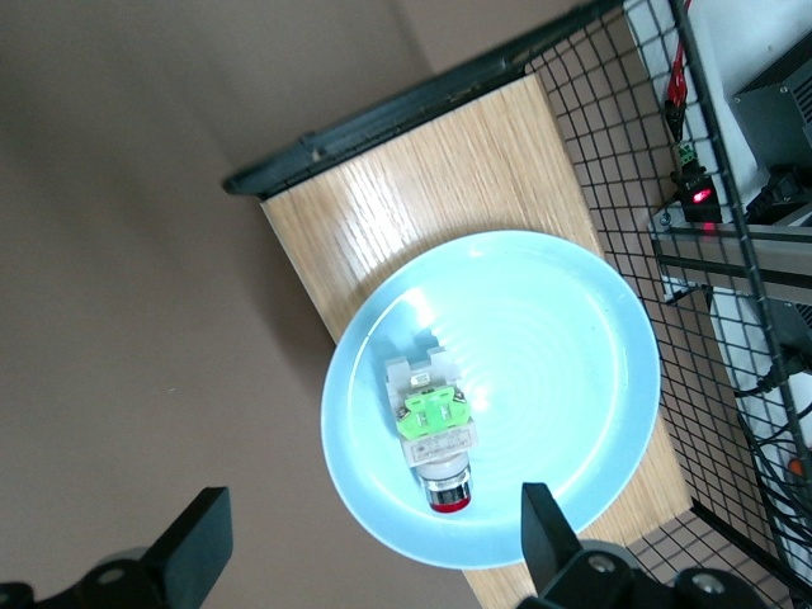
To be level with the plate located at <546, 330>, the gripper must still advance 11.2 cm.
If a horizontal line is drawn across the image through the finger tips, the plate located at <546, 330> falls above it.
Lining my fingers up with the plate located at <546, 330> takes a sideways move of 8.5 cm right.
